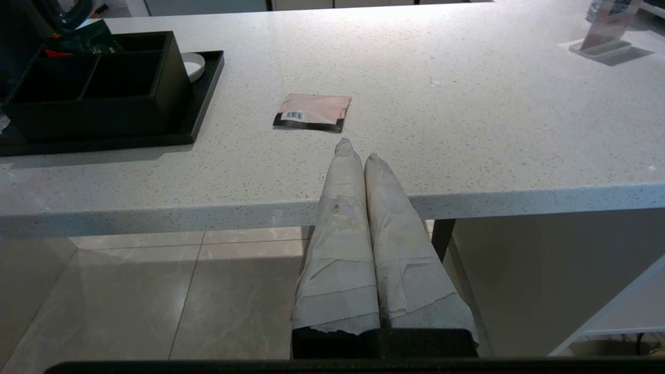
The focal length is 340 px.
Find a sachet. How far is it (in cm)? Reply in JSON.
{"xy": [312, 111], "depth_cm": 44.6}
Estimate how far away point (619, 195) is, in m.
0.350
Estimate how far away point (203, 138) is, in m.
0.417
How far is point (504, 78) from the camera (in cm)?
50.2
